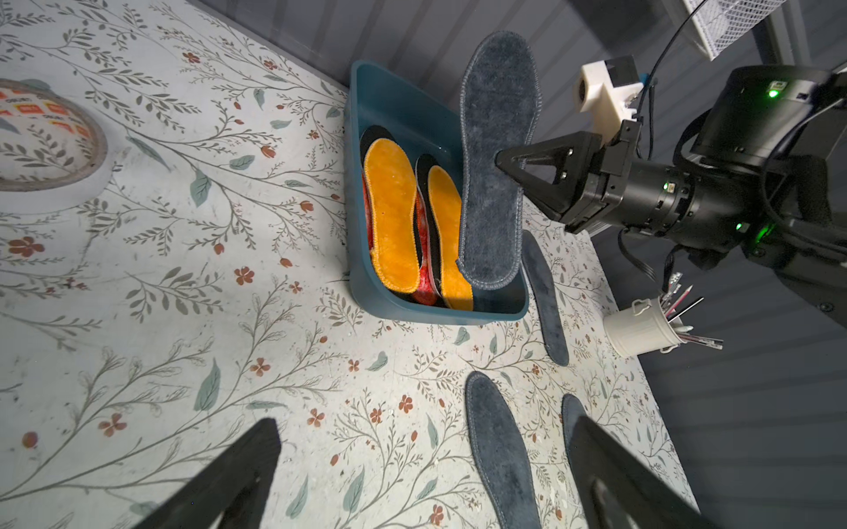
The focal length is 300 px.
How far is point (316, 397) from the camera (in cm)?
26.1
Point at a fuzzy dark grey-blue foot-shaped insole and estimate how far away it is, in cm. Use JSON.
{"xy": [501, 92], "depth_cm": 29.5}
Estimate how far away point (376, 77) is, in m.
0.434
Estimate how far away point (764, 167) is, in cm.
21.2
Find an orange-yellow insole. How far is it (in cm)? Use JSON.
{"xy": [389, 175], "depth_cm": 38.5}
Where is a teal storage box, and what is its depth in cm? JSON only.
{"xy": [386, 102], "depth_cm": 46.6}
